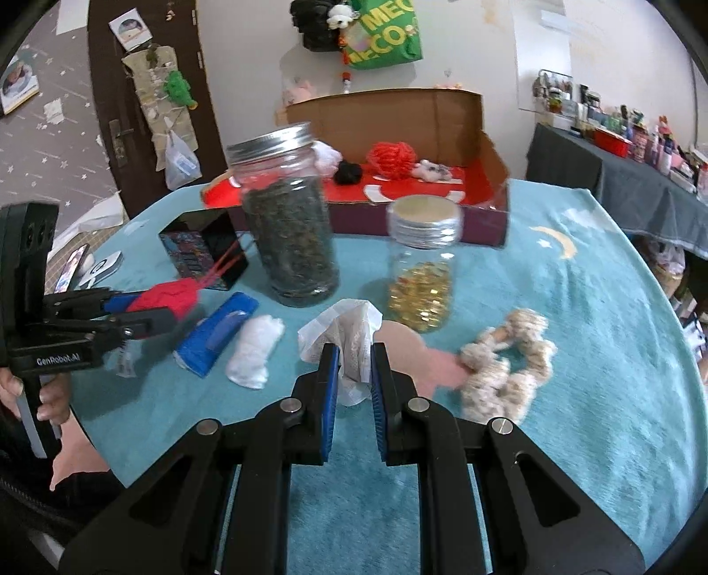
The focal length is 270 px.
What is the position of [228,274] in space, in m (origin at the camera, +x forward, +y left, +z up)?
(0.233, 0.113, 0.007)

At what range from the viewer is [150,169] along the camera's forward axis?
1.07m

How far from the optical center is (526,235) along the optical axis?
0.807 ft

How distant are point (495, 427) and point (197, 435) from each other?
85mm

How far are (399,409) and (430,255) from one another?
0.09m

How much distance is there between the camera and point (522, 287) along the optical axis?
0.621 feet

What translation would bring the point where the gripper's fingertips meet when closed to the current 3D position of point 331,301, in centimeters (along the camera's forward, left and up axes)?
(8.0, 1.7, 2.1)

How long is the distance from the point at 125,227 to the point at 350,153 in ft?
1.86

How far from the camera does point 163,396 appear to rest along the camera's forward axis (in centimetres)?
14.9

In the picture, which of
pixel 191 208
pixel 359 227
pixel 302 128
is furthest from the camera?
pixel 191 208

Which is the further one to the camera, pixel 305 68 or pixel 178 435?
pixel 305 68

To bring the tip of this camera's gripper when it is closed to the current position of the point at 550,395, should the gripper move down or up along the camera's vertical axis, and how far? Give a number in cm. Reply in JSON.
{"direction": "down", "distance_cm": 2.9}

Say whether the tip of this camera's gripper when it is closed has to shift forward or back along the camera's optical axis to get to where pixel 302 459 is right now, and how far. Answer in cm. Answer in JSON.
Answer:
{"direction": "back", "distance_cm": 6.5}

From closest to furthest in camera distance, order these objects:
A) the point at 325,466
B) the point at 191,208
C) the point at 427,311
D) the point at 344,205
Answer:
the point at 325,466, the point at 427,311, the point at 344,205, the point at 191,208

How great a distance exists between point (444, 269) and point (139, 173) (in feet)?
5.02

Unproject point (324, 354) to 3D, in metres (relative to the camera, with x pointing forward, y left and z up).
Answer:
(0.109, 0.011, -0.029)

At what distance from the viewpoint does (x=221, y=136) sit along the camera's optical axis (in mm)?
1496

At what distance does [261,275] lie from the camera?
0.812 feet

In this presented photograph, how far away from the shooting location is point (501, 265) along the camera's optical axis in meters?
0.21

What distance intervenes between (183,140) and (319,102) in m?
1.28

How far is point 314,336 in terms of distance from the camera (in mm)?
132

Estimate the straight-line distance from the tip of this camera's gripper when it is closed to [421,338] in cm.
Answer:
5.8

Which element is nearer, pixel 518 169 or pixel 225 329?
pixel 225 329

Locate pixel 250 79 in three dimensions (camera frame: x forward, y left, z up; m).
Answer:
(1.184, 0.590, 1.179)

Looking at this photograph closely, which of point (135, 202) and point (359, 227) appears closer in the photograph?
point (359, 227)

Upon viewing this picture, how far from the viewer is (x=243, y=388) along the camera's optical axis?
0.505 ft

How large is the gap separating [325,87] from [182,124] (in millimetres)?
841
